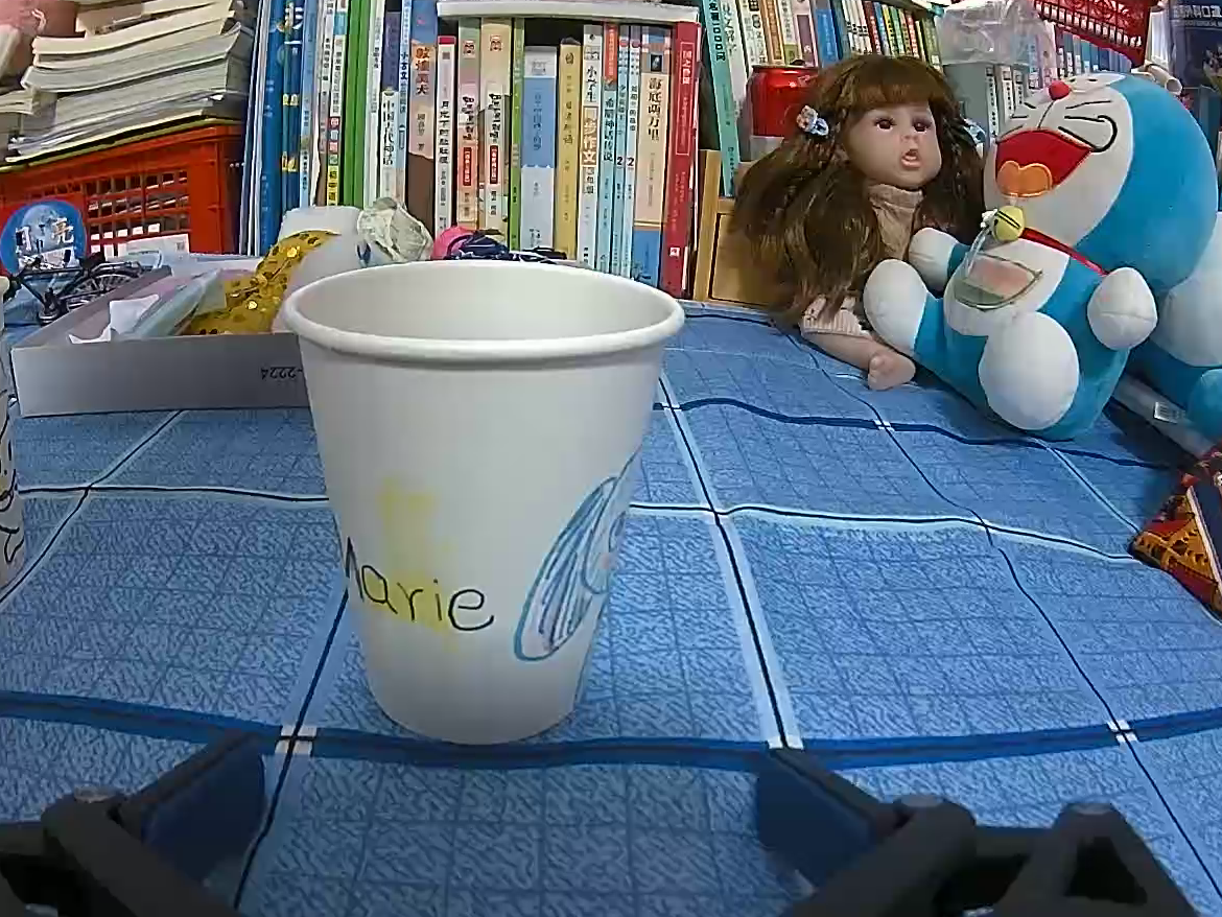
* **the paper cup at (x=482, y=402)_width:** 0.06 m
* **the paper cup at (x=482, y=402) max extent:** 0.10 m
